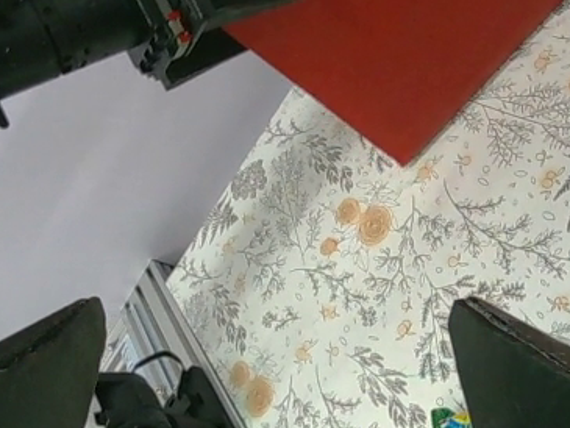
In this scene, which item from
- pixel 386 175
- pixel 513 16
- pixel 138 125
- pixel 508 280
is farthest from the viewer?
pixel 138 125

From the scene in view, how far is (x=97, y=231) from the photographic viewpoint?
788mm

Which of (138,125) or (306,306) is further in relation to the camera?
(138,125)

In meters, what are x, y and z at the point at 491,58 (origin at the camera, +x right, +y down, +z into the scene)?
(0.172, -0.129, 0.512)

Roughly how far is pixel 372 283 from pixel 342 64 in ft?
0.638

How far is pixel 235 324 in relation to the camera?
663 mm

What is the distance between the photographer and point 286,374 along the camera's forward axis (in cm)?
58.1

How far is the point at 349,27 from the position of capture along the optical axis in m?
0.447

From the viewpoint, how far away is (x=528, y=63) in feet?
1.675

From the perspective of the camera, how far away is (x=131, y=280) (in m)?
0.849

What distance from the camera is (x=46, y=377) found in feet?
0.363

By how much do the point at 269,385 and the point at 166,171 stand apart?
32.7cm

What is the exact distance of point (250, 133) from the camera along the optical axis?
2.683ft

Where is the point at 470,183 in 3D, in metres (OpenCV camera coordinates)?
(0.154, -0.025, 0.508)

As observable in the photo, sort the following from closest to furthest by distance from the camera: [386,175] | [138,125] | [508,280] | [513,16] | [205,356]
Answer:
[508,280] → [513,16] → [386,175] → [205,356] → [138,125]

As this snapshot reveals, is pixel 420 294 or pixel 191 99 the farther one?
pixel 191 99

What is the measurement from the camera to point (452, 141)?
538mm

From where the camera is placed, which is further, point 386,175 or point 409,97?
point 386,175

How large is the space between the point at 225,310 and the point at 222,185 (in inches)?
8.53

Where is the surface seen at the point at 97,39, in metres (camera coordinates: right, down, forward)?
(-0.116, -0.108, 0.379)

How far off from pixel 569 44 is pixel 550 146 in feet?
0.290

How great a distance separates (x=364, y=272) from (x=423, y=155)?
11.9 centimetres

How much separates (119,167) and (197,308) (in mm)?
200
